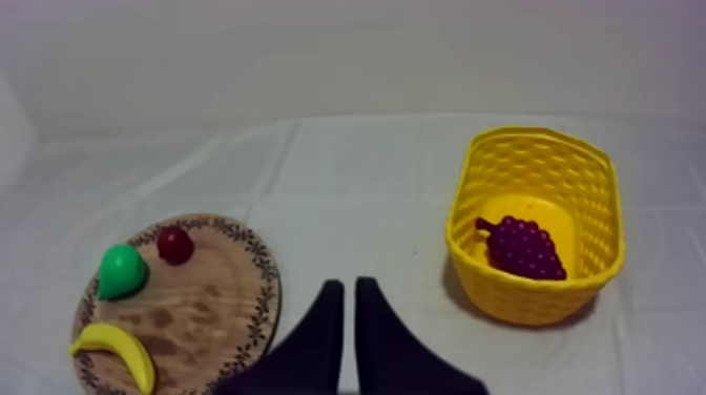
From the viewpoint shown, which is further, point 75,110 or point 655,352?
point 75,110

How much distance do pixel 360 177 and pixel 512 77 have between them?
29.4 centimetres

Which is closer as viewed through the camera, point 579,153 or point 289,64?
point 579,153

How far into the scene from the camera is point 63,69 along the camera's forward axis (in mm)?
674

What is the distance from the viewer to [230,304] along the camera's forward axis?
0.458 meters

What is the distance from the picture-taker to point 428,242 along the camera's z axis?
49.4cm

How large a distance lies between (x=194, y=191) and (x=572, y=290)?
54.2 cm

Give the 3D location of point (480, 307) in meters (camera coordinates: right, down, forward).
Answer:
(0.120, 0.112, 0.402)

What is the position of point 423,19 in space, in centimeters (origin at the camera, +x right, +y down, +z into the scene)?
(8.8, -27.0, 56.7)

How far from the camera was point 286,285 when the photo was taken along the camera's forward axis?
1.551 ft

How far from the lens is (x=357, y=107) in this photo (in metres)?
0.684

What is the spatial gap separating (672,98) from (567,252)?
0.414 m

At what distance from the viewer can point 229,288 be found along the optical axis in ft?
1.549

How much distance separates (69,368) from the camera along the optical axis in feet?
1.323

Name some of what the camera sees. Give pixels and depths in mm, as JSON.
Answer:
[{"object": "yellow basket", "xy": [525, 299], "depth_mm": 345}]

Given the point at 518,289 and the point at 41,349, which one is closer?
the point at 518,289

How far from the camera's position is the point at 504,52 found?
0.583 metres

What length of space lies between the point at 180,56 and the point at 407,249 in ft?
1.696
